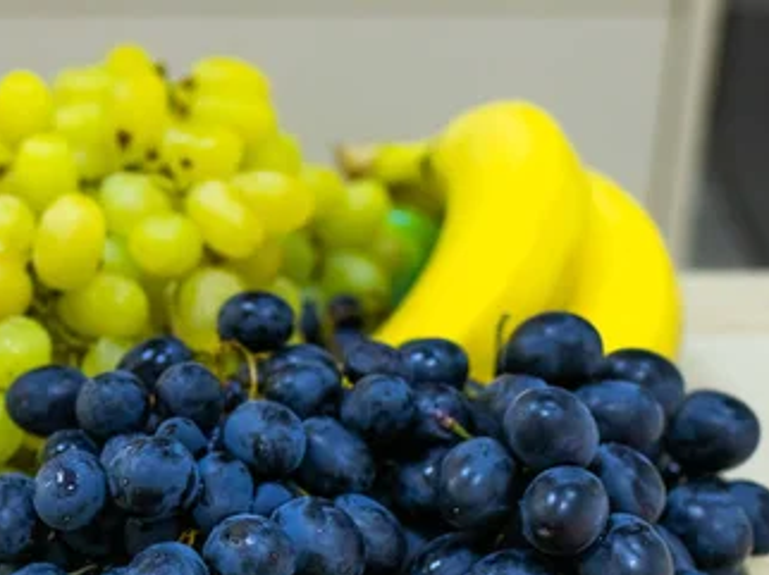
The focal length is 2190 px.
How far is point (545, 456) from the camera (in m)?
0.463
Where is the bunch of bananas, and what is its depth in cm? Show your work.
Location: (521, 237)
Edges: (345, 149), (679, 318)
Span in the image = √((679 − 345)² + (318 − 149)²) = 374 px
True span ≈ 10.1 cm
Distance = focal length × true span / span in the image = 2190 × 10.1 / 374 = 59.1 cm
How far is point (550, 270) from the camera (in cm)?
57.7
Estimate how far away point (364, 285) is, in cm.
61.0
